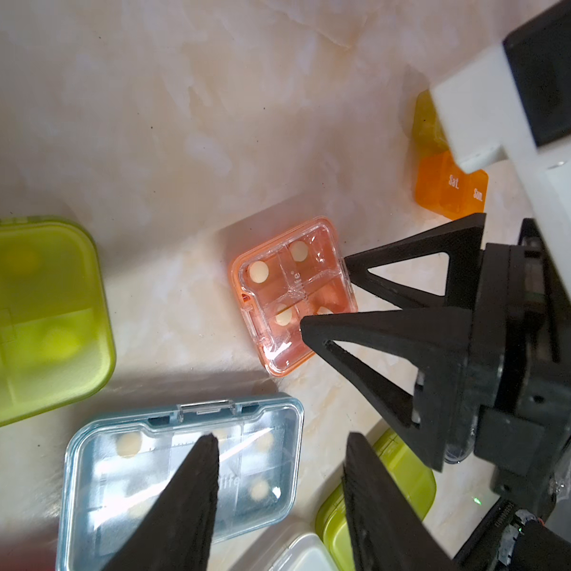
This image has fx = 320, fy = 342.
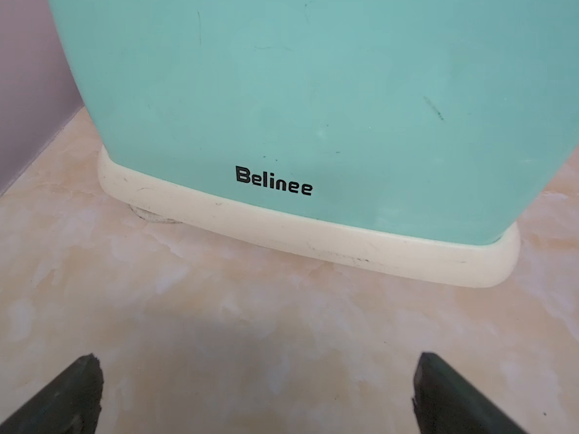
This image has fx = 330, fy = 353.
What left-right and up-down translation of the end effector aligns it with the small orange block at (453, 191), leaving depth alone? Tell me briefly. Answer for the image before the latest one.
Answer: 134mm right and 34mm up, roughly.
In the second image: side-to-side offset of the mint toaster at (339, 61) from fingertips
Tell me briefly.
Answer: 31mm right, approximately.
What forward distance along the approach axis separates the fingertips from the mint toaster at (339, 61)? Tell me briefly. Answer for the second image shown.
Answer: Roughly 60mm ahead of the tips.
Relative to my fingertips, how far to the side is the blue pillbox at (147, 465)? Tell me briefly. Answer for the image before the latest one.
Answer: Close to 58mm left.
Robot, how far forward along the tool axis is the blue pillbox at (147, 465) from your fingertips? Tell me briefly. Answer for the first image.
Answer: Around 32mm forward.
